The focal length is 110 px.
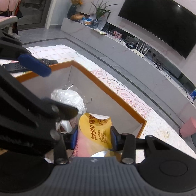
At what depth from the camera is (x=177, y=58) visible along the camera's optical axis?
50.14 inches

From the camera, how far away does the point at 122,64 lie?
1582mm

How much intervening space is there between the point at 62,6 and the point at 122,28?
1.354 metres

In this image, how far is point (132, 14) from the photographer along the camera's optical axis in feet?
4.177

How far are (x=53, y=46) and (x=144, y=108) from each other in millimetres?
496

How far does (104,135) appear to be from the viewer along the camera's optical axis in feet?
0.385

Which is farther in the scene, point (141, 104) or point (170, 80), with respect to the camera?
point (170, 80)

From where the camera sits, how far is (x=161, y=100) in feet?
4.699

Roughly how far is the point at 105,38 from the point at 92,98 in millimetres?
1592

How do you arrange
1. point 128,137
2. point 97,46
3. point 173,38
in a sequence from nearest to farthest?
point 128,137, point 173,38, point 97,46

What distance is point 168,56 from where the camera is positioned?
4.386 feet

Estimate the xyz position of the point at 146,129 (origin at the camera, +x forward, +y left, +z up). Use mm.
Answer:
(344, -161, -102)

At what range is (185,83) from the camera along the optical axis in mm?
1344

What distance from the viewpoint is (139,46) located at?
1494mm

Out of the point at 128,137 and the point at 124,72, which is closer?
the point at 128,137

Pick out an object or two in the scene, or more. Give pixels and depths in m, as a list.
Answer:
- yellow pack [97, 133]: 0.116 m

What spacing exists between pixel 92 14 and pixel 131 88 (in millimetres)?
1572

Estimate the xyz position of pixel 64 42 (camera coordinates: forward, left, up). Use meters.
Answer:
(1.557, 0.510, 0.864)
